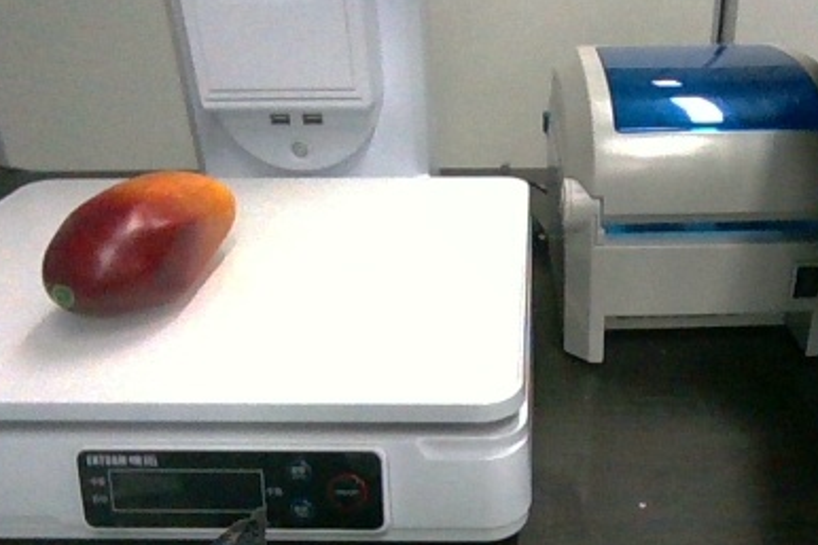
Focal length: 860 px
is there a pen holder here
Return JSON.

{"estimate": false}

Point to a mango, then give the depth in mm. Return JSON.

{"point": [136, 238], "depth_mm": 392}

